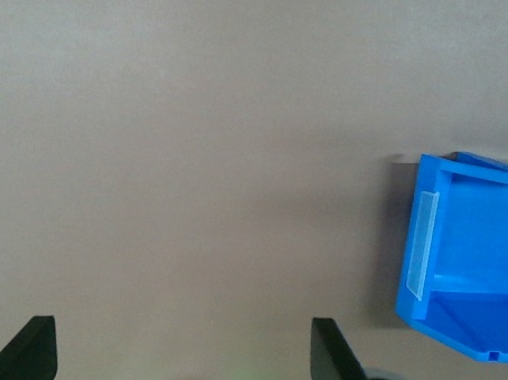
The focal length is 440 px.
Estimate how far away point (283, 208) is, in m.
0.648
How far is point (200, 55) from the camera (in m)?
0.603
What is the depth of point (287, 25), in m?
0.591
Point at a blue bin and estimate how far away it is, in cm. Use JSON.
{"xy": [482, 283], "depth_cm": 66.2}
